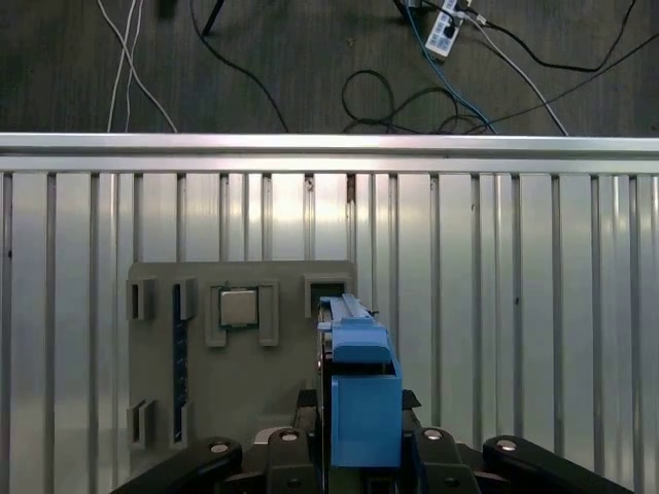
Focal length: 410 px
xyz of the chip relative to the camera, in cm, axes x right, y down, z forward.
(-7.9, 5.0, 36.3)
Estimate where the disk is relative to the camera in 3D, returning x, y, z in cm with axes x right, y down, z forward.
(0.9, 4.1, 11.8)
